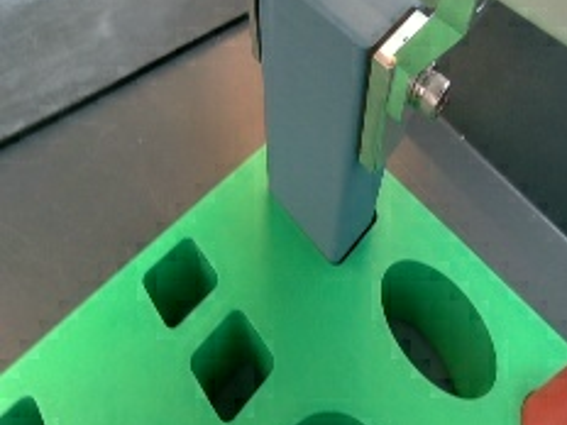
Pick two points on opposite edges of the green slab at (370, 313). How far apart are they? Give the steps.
Real span ≈ 20.6 cm
Edges: (74, 313), (534, 313)
Apparent span = 534 − 74 = 460 px
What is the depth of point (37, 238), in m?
0.239
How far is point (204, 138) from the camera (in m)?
0.285
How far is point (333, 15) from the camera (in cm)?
11.1
